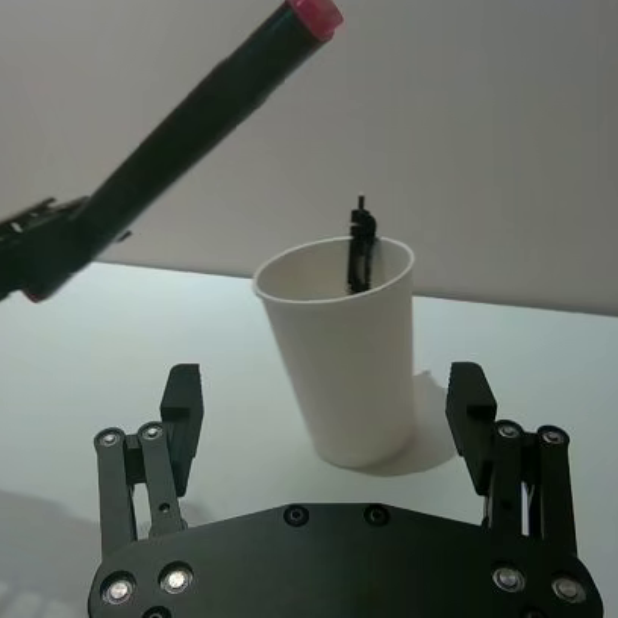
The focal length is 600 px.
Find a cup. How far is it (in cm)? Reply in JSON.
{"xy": [344, 362], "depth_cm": 29.9}
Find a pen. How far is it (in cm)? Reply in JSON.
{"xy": [202, 111], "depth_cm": 15.4}
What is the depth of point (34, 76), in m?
0.716
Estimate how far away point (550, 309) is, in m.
0.465
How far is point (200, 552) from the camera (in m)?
0.115
